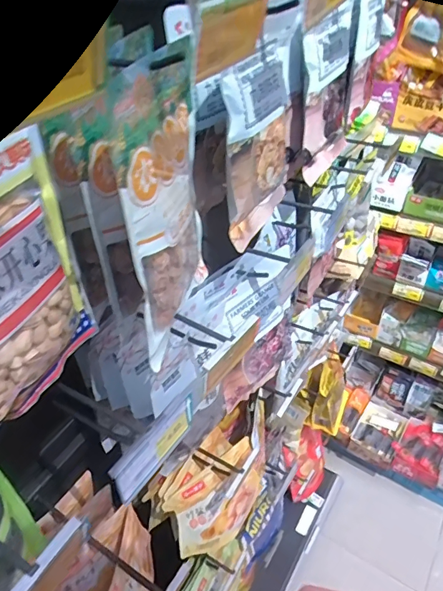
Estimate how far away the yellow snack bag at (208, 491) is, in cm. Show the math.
Edge pixels: (249, 439), (179, 549)
Physical span ~ 19.8 cm
Apparent span = sqrt((249 - 179)**2 + (549 - 439)**2) = 130 px
Focal length ~ 450 px
Distance = focal length * physical span / apparent span = 450 * 19.8 / 130 = 68.5 cm
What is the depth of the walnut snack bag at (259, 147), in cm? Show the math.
Edge pixels: (253, 53), (257, 233)
Physical span ~ 19.3 cm
Apparent span = sqrt((257 - 253)**2 + (233 - 53)**2) = 180 px
Distance = focal length * physical span / apparent span = 450 * 19.3 / 180 = 48.2 cm
